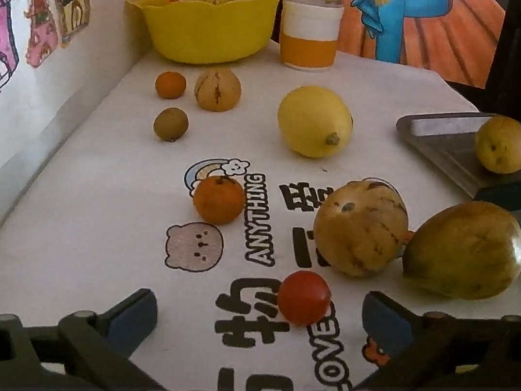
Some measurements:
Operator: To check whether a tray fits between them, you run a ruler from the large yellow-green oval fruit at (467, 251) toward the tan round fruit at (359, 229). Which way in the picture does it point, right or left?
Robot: left
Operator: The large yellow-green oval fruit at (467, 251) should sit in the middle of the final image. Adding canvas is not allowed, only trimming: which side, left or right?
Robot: left
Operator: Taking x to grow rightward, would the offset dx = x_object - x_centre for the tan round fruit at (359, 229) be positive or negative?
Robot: positive
